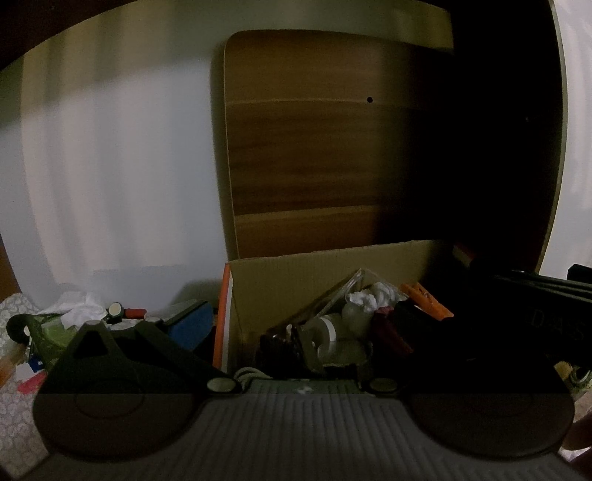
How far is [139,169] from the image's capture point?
32.7 cm

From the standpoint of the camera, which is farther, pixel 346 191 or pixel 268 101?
pixel 346 191

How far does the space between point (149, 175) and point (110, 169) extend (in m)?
0.067

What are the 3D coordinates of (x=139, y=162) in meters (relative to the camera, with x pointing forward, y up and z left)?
(0.323, 0.112, 0.223)

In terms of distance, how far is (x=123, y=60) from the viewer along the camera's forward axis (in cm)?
25.6

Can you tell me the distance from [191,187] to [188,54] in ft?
0.617

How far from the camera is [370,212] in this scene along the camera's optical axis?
381mm

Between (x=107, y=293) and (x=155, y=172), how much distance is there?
0.234m

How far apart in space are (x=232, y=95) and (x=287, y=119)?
0.077 m

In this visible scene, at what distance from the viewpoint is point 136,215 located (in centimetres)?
35.0

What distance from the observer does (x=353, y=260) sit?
329 mm

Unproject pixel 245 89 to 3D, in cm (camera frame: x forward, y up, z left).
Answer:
(29.4, 18.9, 6.5)

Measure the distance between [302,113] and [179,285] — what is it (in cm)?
31.0

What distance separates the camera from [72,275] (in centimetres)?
36.2

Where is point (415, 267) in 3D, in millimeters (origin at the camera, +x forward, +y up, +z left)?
(357, -34, -163)

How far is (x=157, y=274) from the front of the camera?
387 mm

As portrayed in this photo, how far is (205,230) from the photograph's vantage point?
37.7cm

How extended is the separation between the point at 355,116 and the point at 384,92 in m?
0.058

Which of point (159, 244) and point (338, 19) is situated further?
point (159, 244)

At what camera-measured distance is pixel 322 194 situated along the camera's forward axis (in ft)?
1.186

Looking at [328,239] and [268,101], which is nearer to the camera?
[268,101]
